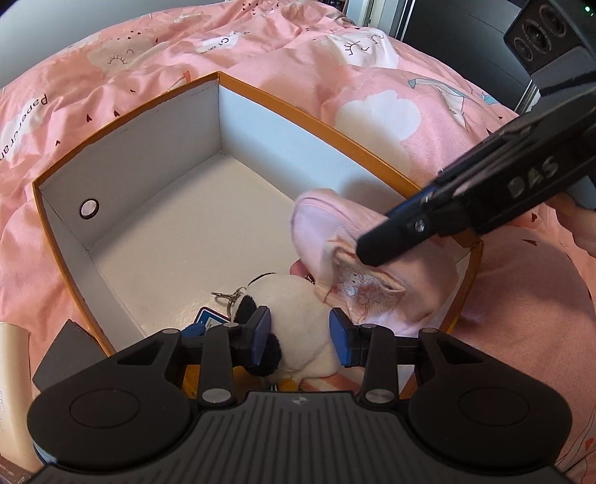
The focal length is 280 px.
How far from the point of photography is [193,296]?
0.781ft

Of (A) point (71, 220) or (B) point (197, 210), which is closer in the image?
(A) point (71, 220)

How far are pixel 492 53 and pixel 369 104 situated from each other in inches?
67.67

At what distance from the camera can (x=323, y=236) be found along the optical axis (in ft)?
0.553

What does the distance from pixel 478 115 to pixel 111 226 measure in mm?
432

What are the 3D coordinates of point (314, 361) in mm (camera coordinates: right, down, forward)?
(9, 68, 158)

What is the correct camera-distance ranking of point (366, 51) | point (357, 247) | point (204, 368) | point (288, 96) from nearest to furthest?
point (204, 368), point (357, 247), point (288, 96), point (366, 51)

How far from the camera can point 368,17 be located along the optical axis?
2137mm

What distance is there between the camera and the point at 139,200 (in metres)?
0.268

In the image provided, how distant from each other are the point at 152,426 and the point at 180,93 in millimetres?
275

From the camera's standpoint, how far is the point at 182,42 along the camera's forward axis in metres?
0.532

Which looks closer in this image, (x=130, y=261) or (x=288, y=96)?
(x=130, y=261)

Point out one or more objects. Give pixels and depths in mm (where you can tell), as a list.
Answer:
- cream tube (13, 376)
- pink duvet (391, 108): 258 mm
- blue card (209, 318)

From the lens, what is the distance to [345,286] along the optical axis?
165mm

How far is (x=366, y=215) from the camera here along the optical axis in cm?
15.5

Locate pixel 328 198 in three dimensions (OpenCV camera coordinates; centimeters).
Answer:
(1.8, -3.1, 16.6)

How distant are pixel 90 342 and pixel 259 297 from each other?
0.141 m

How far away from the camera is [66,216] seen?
0.192m
